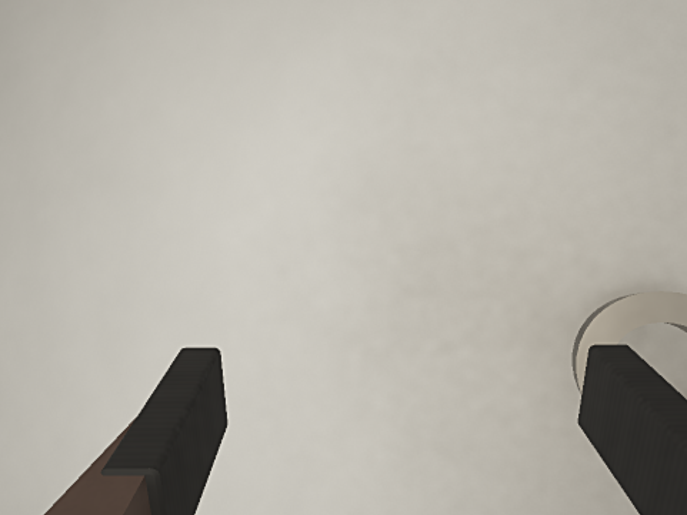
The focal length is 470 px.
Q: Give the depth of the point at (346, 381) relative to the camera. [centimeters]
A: ~20.3 cm
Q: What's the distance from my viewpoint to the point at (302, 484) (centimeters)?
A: ~20.6 cm
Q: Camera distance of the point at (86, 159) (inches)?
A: ~10.9 in
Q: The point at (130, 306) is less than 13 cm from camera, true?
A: no
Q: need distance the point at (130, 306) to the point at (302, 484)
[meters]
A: ~0.128 m
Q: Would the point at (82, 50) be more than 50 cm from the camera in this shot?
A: no
